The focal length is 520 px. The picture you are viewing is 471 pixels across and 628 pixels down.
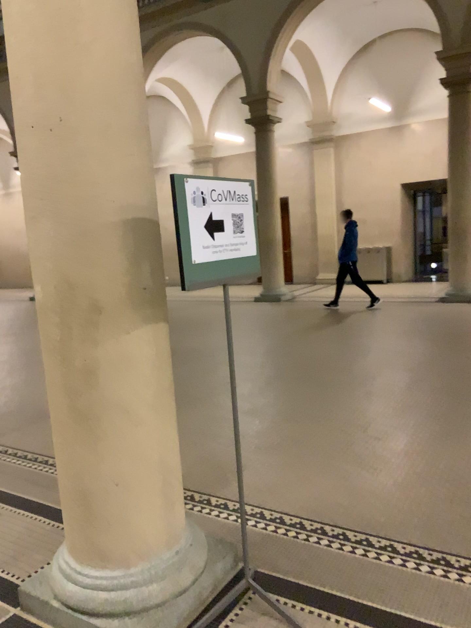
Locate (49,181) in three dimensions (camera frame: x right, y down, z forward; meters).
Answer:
(-0.69, -0.47, 1.95)

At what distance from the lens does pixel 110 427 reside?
207 centimetres

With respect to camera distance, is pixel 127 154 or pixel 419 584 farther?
pixel 419 584

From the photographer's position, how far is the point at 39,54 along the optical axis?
189 centimetres

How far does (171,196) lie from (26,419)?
12.5ft

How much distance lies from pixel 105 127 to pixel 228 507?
219 cm

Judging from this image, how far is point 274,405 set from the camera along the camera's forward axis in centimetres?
476

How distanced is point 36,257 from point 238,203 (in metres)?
0.81

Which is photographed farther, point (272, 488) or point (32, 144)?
point (272, 488)

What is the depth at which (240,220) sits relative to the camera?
2068mm

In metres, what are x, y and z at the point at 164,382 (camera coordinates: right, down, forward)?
(-0.30, 0.32, 2.22)

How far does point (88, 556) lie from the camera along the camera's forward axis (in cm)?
217

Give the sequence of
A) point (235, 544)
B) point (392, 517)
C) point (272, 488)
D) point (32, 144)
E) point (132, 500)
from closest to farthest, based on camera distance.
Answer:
1. point (32, 144)
2. point (132, 500)
3. point (235, 544)
4. point (392, 517)
5. point (272, 488)

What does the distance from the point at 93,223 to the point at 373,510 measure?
2.20 meters

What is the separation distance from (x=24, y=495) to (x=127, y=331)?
80.4 inches

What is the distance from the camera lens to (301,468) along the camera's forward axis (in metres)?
3.52

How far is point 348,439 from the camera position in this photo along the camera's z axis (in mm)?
3947

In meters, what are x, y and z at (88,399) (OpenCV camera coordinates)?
(-0.57, 0.36, 2.05)

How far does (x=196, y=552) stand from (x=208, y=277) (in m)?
1.26

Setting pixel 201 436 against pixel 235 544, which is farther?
pixel 201 436

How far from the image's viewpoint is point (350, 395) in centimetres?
485

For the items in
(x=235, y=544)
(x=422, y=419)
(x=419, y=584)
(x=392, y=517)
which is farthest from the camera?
(x=422, y=419)

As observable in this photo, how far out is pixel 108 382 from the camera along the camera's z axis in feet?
6.74
